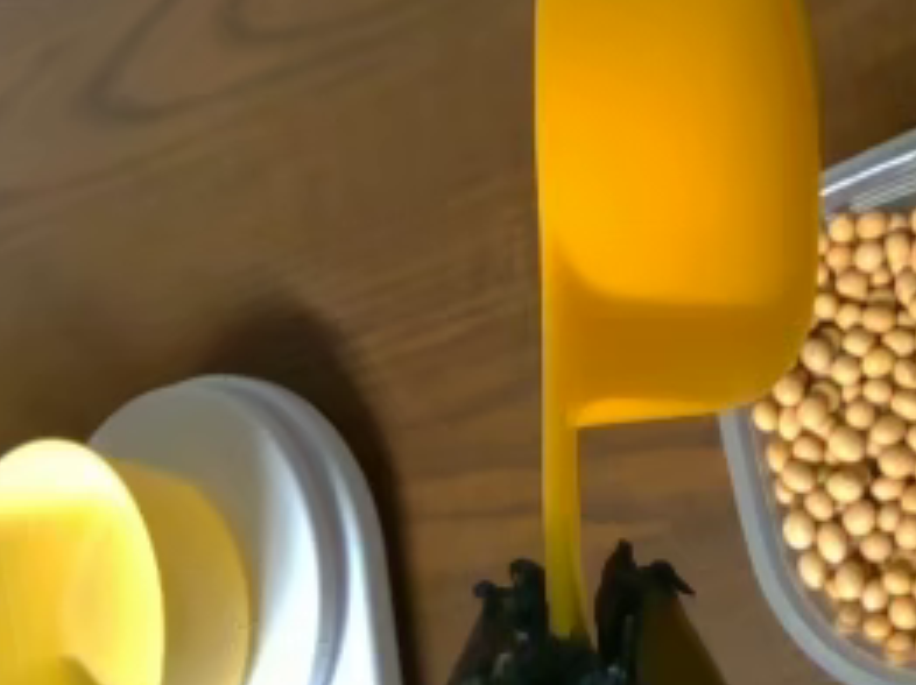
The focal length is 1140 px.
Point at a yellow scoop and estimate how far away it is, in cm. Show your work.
Position in the image: (680, 166)
Endpoints: (542, 272), (811, 267)
Apparent span = √((811 - 542)² + (272 - 267)²) = 269 px
Real span ≈ 2.5 cm
Depth = focal length · real span / apparent span = 1140 · 2.5 / 269 = 10.6 cm
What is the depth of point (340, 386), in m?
0.409
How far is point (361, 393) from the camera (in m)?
0.402
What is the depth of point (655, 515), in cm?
33.4
